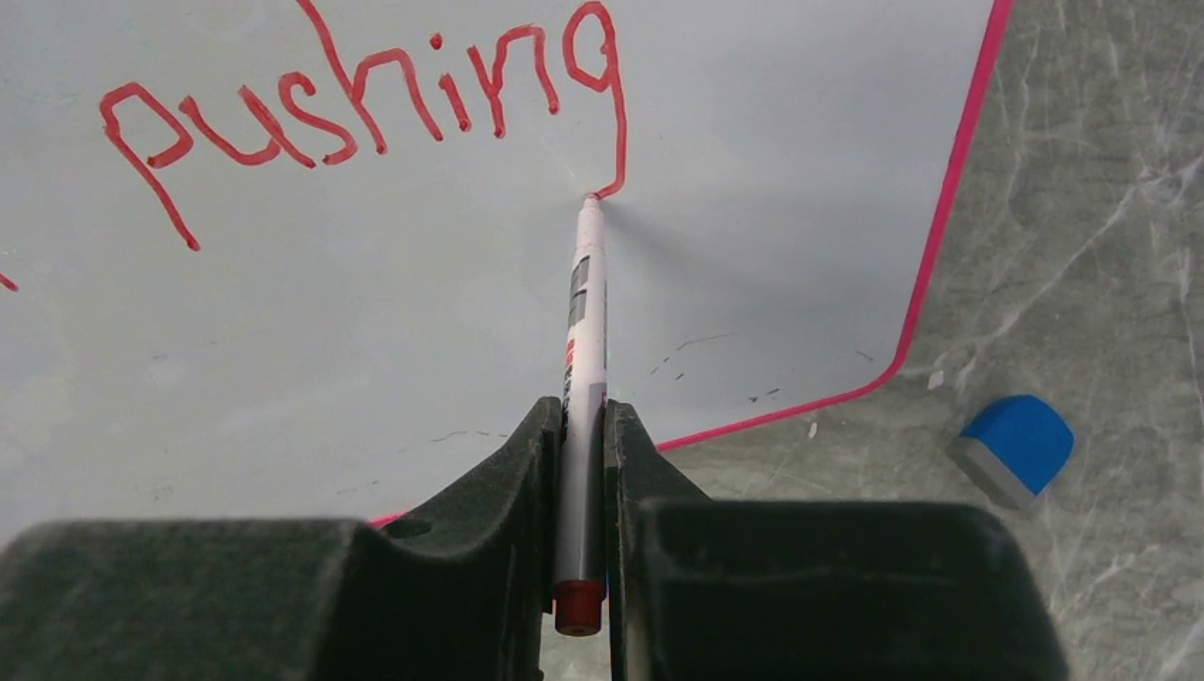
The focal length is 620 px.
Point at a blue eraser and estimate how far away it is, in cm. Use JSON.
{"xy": [1014, 447], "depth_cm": 31.6}
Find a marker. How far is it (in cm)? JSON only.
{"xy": [578, 568], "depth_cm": 10.6}
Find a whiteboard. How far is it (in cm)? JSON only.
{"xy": [298, 169], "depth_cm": 17.1}
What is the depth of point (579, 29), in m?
0.157
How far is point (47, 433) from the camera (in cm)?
22.5
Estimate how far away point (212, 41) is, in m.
0.144
